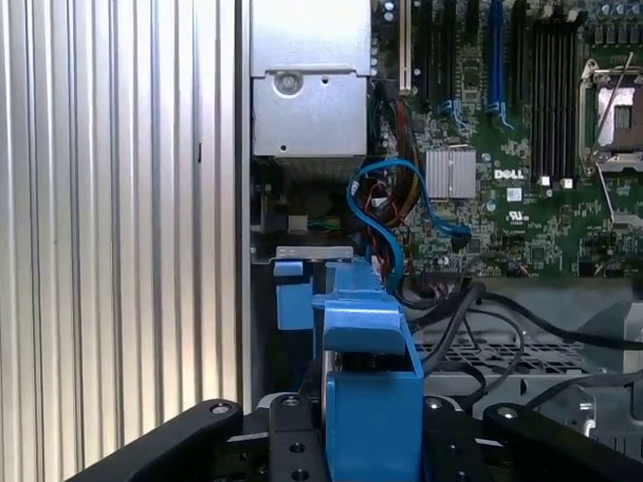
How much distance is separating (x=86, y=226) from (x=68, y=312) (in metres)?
0.082

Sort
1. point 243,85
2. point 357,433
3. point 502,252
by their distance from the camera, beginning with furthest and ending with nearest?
1. point 502,252
2. point 243,85
3. point 357,433

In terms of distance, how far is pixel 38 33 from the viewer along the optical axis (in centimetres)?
38.6

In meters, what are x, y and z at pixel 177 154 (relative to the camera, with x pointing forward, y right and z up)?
(0.387, -0.134, 0.080)

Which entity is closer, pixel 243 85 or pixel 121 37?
pixel 243 85

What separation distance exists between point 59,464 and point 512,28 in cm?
57.5

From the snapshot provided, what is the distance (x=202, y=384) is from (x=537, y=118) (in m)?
0.388

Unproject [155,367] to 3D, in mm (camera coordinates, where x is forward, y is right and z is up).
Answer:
(388, -155, -119)

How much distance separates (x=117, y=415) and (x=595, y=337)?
0.418m

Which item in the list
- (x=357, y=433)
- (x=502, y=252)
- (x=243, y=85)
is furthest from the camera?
(x=502, y=252)

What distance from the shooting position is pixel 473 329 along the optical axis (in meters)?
0.388

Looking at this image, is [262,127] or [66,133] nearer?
[262,127]

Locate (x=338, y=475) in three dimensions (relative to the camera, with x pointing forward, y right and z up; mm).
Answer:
(100, 4, -57)

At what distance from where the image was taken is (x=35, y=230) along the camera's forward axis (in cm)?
38.8

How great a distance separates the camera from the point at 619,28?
0.371m

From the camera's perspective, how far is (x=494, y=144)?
373 mm

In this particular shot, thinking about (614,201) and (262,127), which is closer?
(262,127)

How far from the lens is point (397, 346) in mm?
103

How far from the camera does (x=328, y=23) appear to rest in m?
0.227

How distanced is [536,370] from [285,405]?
0.264 meters

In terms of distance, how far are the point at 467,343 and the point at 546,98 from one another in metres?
0.228

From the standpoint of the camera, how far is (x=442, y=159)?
1.205ft

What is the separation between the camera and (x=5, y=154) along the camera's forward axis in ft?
1.267
